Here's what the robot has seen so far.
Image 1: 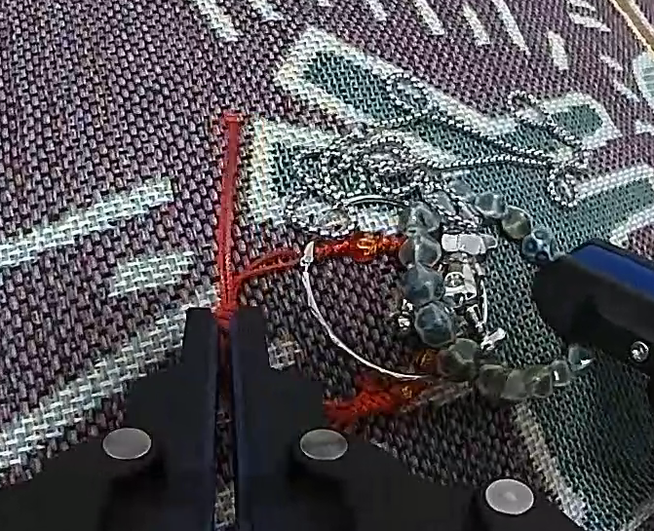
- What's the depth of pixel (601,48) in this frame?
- 0.234 m
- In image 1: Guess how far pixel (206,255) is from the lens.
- 0.139 m
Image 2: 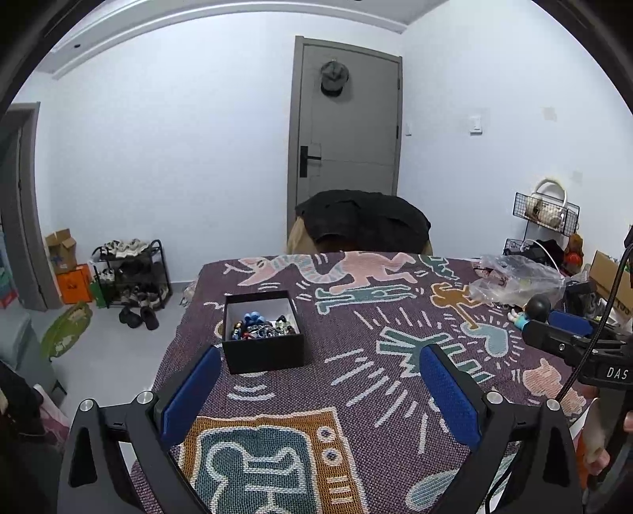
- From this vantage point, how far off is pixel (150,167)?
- 1.359 m
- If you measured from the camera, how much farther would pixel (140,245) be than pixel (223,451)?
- 1.268 m
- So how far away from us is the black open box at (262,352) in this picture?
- 0.295 m
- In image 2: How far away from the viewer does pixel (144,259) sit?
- 1.477 m
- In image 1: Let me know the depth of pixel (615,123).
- 0.213 m
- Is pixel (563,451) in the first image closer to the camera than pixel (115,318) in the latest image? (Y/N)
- Y
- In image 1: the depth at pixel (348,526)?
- 0.072 m
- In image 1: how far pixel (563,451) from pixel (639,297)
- 0.046 m
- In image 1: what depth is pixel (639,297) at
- 0.131 m
